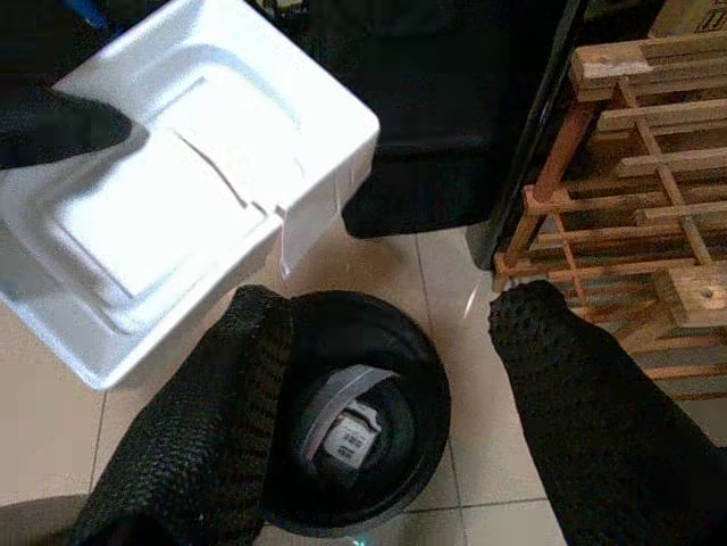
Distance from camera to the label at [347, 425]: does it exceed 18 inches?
Yep

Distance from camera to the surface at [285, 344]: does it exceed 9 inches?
Nope

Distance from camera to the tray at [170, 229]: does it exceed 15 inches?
Nope

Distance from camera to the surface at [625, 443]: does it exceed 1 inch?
Yep

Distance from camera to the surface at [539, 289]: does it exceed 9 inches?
Nope

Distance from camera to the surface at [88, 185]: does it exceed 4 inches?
Yep

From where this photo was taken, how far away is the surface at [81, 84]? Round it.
7 inches

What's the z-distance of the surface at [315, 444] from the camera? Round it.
23 inches

